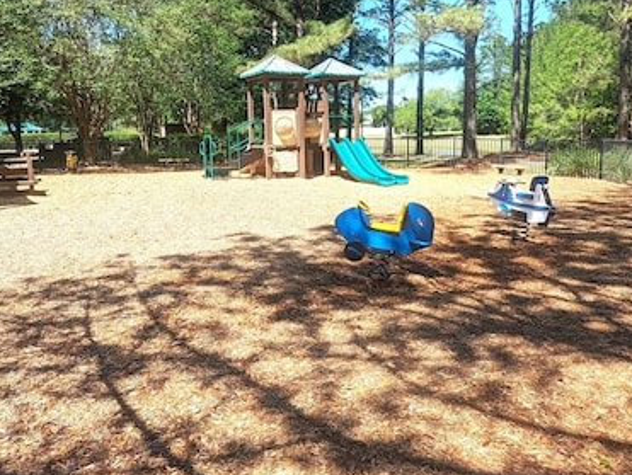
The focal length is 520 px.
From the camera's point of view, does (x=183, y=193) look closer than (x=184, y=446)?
No

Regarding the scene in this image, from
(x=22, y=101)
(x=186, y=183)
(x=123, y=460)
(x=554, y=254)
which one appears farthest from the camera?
(x=22, y=101)

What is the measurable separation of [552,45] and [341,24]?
26351mm

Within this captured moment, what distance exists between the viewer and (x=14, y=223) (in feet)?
24.9

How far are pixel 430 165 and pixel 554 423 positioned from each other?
62.0 ft

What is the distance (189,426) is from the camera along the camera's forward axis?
108 inches

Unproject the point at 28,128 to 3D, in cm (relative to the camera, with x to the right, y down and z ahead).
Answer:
(-3115, -1178, 5311)

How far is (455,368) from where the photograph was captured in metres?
3.43

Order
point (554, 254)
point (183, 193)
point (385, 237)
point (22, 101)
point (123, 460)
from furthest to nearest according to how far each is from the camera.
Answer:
point (22, 101)
point (183, 193)
point (554, 254)
point (385, 237)
point (123, 460)

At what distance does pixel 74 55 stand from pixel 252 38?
1184 cm

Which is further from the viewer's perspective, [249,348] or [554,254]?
[554,254]

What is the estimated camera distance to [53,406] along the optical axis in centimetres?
288

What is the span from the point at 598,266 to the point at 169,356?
451 centimetres

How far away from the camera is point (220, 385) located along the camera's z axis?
3.15 m

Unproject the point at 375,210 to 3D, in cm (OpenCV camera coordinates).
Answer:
(105, -53, 965)

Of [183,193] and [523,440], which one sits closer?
[523,440]

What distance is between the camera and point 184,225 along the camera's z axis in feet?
25.4

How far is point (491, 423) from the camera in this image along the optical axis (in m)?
2.84

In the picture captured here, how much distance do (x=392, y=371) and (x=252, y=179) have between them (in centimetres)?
1207

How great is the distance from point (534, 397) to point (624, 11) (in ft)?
53.5

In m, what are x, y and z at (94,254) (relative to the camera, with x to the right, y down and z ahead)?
(-2.61, 0.19, 5.98)

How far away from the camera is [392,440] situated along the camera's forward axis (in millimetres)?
2678

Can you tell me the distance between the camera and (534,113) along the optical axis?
39.9 m
